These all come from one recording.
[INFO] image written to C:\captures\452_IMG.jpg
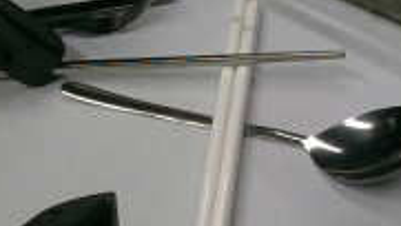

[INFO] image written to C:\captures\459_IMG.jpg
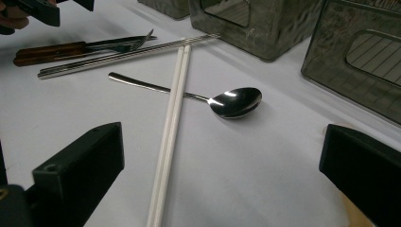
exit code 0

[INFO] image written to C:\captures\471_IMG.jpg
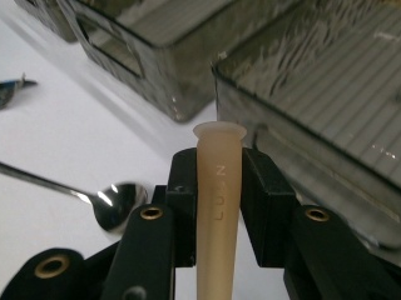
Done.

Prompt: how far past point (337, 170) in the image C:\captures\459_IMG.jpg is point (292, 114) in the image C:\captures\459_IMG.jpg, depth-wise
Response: About 10.2 cm further away.

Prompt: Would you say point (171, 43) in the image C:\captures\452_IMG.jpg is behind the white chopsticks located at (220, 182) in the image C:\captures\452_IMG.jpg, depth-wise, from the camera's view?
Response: Yep

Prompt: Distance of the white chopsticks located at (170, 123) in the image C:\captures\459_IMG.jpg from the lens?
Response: Close to 19.1 cm.

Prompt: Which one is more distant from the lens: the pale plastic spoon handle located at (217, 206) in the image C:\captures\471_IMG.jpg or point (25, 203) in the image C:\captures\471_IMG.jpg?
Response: Probably point (25, 203) in the image C:\captures\471_IMG.jpg.

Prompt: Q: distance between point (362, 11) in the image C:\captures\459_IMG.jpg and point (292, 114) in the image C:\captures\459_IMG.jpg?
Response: It comes to 8.9 cm.

